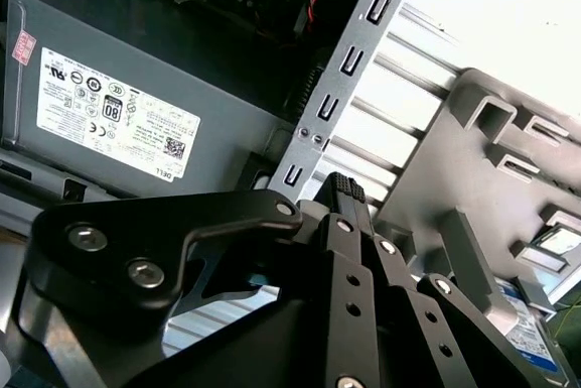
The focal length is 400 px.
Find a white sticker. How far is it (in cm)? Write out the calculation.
Position in the image: (88, 108)
Endpoints: (39, 86), (189, 150)
Apparent size = sqrt((189 - 39)^2 + (150 - 86)^2) = 163 px
True size: about 7.7 cm
Depth = focal length * true size / apparent size = 400 * 7.7 / 163 = 18.9 cm
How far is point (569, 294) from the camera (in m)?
1.515
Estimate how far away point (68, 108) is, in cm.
19.9
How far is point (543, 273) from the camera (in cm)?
42.7
